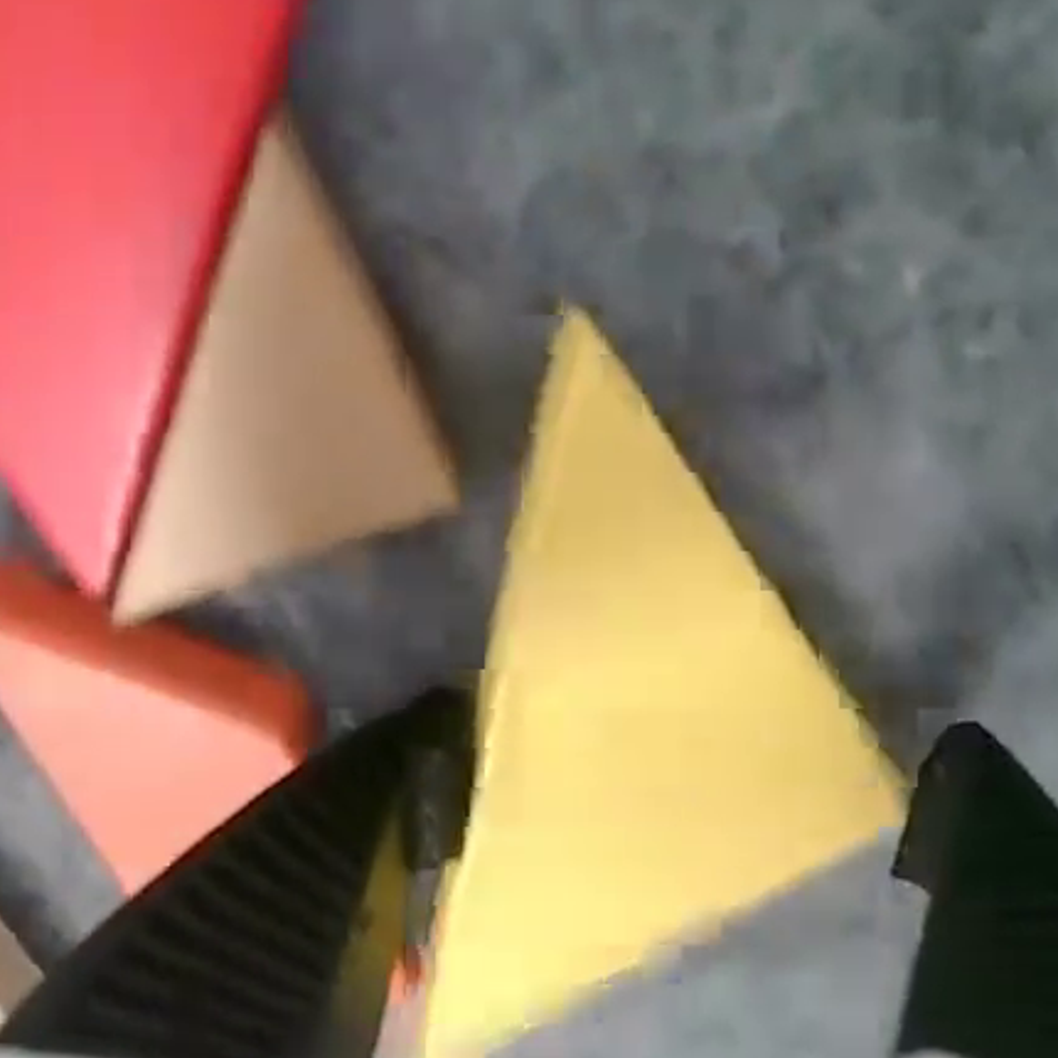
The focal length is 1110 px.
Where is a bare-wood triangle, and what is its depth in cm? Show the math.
Position in the image: (266, 417)
Opposite edges: (191, 361), (440, 439)
Span in pixels = sqrt((440 - 191)^2 + (439 - 361)^2) = 261 px
Actual span: about 2.1 cm
Distance from the camera = focal length * actual span / span in pixels = 1110 * 2.1 / 261 = 8.9 cm
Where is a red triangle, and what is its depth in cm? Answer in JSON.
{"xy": [11, 180], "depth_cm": 8.1}
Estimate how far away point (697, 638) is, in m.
0.11
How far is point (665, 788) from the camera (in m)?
0.12
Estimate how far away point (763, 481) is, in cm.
10.6
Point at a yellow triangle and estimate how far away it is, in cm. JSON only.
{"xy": [648, 702], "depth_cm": 11.0}
